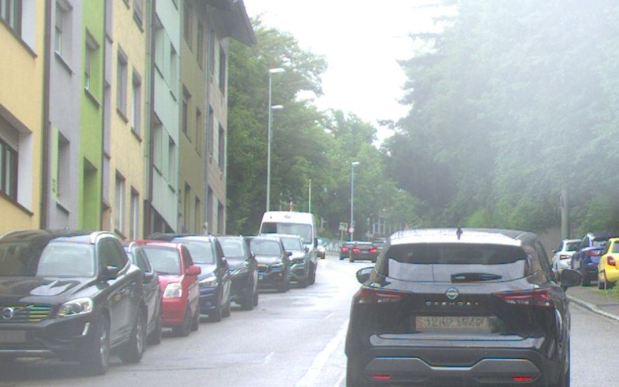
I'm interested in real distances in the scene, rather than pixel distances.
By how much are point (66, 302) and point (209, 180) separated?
45663mm

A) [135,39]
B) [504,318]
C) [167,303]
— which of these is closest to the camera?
[504,318]

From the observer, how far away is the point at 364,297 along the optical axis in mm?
19017

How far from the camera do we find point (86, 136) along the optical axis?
47.1 meters

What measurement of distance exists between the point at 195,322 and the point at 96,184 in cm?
1086

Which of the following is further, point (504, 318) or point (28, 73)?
point (28, 73)

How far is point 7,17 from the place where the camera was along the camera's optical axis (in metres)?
37.9

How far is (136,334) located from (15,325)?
2.07 meters

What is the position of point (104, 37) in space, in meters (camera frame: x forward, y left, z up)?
(48.94, 4.12, 3.12)

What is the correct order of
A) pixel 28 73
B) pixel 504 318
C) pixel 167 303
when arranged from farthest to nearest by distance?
pixel 28 73, pixel 167 303, pixel 504 318

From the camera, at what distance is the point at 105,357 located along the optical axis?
89.7 feet

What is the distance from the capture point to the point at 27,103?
1561 inches

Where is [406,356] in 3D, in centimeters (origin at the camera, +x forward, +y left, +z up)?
(1899, -76, -128)

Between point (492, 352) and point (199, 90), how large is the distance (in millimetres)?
50334

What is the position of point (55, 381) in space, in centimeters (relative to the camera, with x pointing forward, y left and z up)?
(2654, 277, -205)

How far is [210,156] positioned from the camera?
72860 mm

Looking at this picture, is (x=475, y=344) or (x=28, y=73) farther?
(x=28, y=73)

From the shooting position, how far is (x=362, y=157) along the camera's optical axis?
62.4ft

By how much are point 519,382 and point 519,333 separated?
0.42 meters

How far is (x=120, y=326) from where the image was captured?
27545 millimetres

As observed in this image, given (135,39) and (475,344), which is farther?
(135,39)

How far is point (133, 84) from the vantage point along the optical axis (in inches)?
2144

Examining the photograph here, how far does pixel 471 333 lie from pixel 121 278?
9816mm
